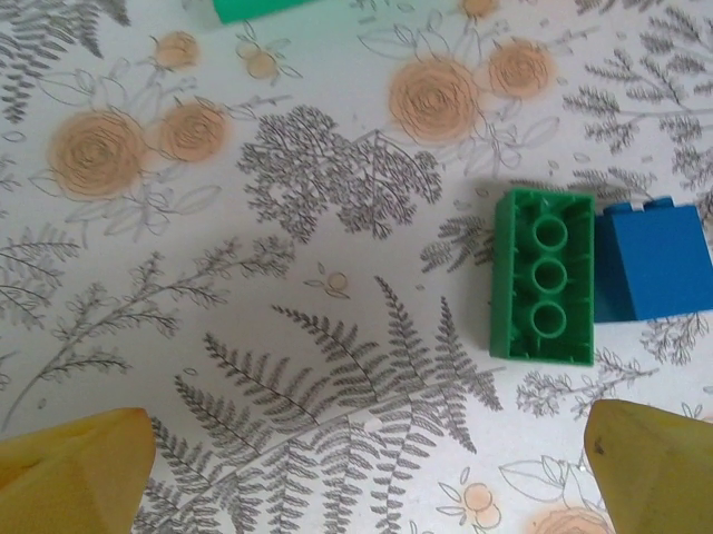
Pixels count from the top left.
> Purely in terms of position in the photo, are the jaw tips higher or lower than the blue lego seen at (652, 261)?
lower
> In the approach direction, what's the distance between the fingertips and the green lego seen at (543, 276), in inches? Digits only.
3.2
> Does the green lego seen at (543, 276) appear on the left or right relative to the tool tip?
right
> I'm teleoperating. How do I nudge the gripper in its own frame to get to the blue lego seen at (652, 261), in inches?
4.0 right; 0.3 up; 2.7 forward
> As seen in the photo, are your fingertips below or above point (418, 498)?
above
